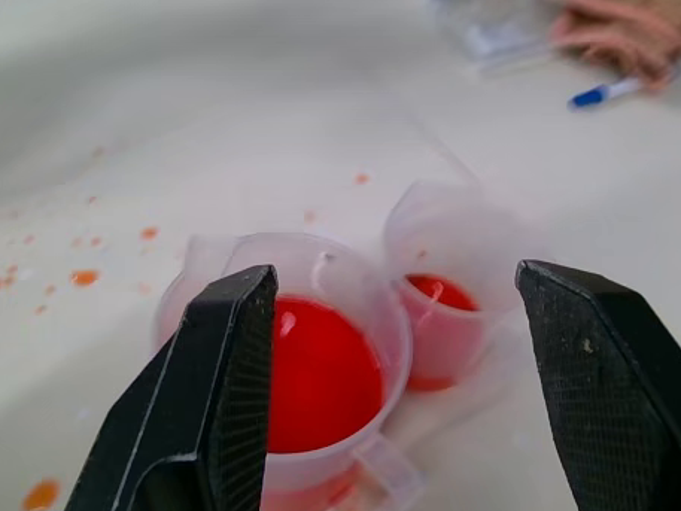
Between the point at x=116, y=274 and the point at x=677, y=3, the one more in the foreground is the point at x=116, y=274.
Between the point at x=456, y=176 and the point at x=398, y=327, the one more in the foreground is the point at x=398, y=327.
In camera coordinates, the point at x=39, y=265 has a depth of 34 cm.
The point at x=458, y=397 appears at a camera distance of 32 cm.
